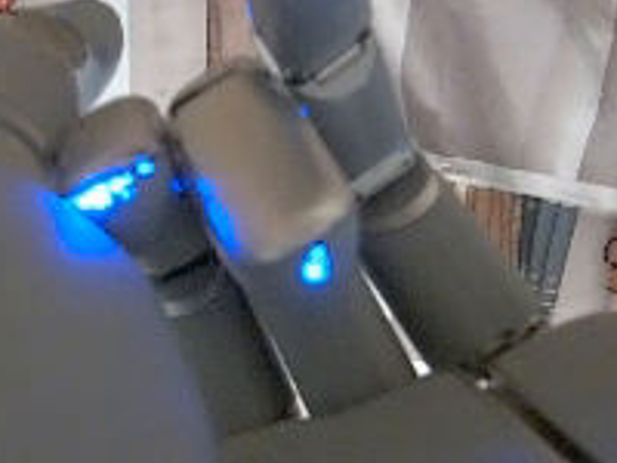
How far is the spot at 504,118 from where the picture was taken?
The camera is 60.1 centimeters from the spot at 504,118.
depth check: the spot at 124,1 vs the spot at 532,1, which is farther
The spot at 532,1, it's more distant.
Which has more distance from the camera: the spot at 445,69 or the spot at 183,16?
The spot at 445,69 is deeper.
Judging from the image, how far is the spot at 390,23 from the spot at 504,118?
I'd say 12.9 centimeters.
